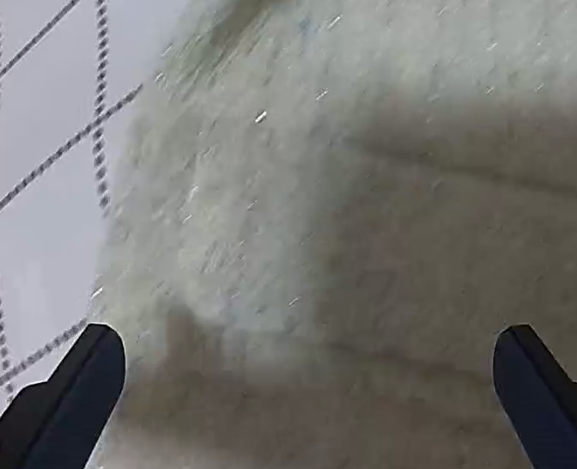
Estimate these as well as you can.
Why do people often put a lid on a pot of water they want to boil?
To trap heat so it boils faster

Find the distance between the large cream-white fluffy garment @ (474, 117) and the camera. Use centimeters.
13.2 centimeters

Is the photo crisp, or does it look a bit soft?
It looks rather soft and blurry, with little fine detail.

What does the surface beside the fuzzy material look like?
It is white or pale lilac with crossing lines made of small dark marks.

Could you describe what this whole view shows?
A pale, cream-coloured fuzzy fabric fills most of the view, with soft shadows falling across it. At the left is a white surface with dark dashed lines crossing each other, and two dark gripper fingertips poke in at the lower left and right edges.

